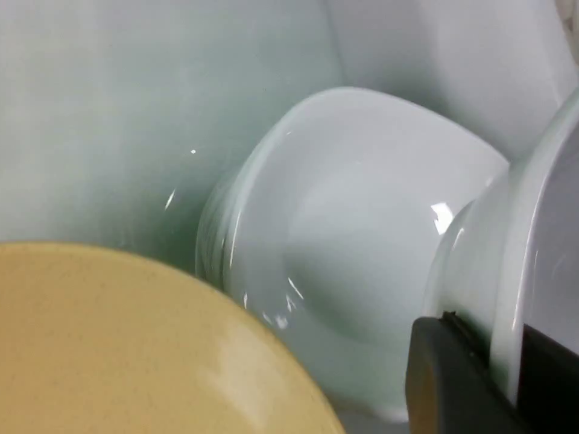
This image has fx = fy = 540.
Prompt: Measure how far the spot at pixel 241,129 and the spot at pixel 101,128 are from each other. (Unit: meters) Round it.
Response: 0.09 m

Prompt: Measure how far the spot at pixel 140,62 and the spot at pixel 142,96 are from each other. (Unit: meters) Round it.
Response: 0.02 m

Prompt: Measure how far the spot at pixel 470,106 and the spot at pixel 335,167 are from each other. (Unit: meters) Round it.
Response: 0.08 m

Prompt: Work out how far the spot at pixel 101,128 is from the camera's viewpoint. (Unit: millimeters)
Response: 322 mm

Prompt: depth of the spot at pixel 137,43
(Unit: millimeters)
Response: 341 mm

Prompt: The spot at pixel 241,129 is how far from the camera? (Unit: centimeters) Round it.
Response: 35 cm

